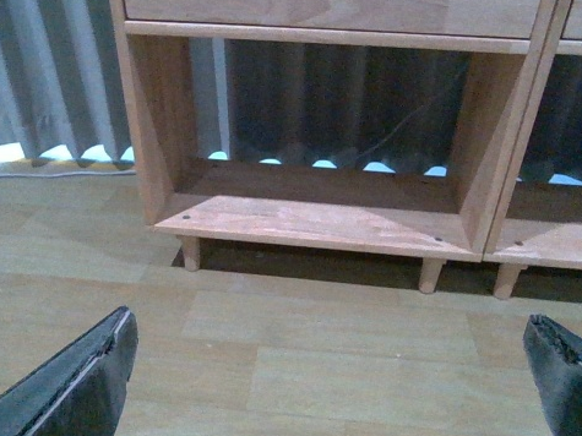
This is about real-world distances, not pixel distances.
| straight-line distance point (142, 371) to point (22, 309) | 29.1 cm |
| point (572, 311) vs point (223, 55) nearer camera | Point (572, 311) |
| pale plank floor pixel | (299, 366) |
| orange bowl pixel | Not visible |
